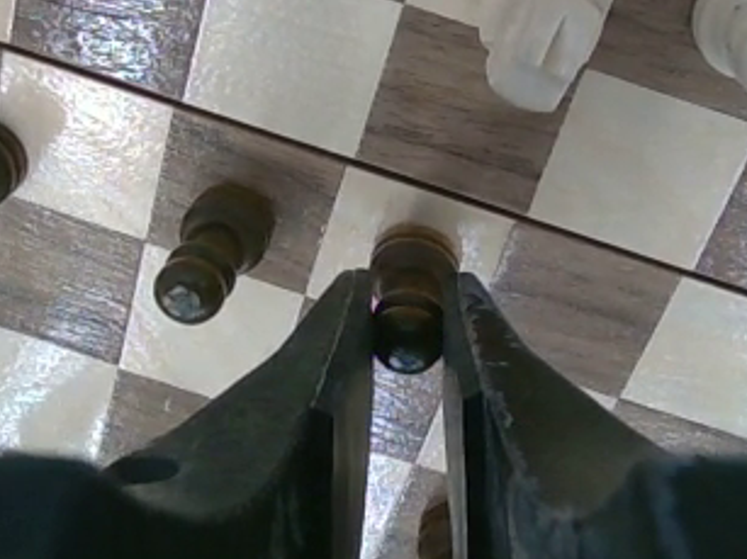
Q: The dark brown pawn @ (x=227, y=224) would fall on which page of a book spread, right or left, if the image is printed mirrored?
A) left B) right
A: B)
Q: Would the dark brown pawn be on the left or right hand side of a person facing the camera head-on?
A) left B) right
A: B)
